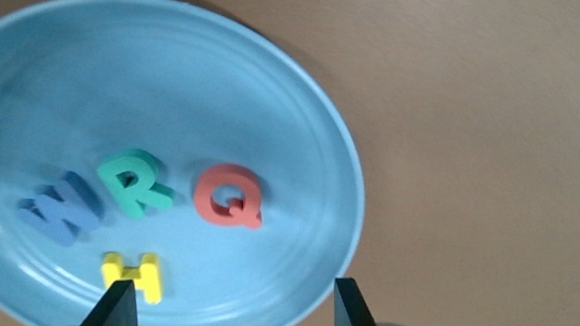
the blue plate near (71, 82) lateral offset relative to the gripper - 7 centimeters to the left
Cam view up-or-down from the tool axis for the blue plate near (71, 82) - up
